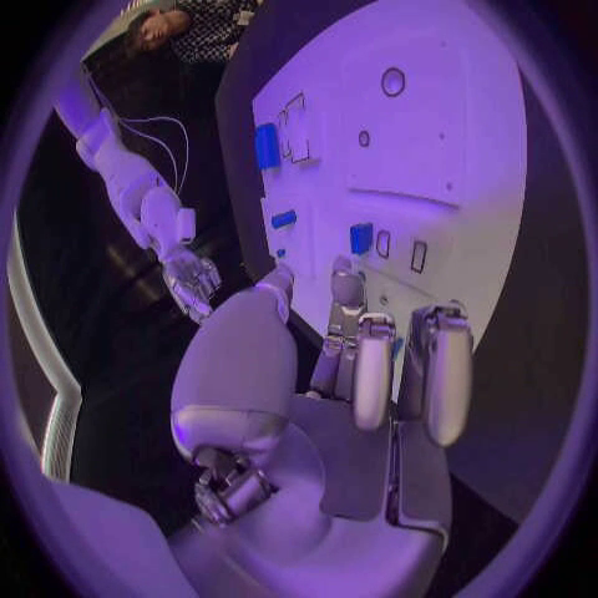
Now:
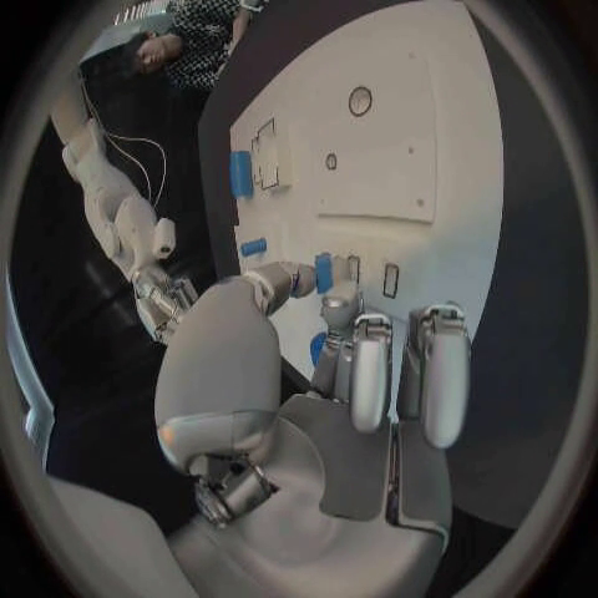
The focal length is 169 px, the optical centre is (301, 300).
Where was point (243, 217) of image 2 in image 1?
[271, 189]
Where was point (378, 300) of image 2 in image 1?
[405, 274]
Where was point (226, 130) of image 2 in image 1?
[248, 103]
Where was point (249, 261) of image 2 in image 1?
[279, 232]
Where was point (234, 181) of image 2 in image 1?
[262, 154]
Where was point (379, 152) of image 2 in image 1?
[411, 134]
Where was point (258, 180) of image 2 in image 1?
[286, 153]
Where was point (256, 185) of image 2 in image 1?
[284, 157]
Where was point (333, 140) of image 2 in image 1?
[365, 117]
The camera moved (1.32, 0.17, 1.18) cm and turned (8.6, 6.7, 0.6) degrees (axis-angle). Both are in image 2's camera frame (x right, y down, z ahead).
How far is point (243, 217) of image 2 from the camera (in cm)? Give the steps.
Same point in image 1: (271, 189)
Lens distortion: too large to triangulate
Depth by eye ≈ 27.1 cm
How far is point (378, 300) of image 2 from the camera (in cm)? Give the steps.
Same point in image 1: (405, 274)
Lens distortion: too large to triangulate
Depth by eye ≈ 14.5 cm
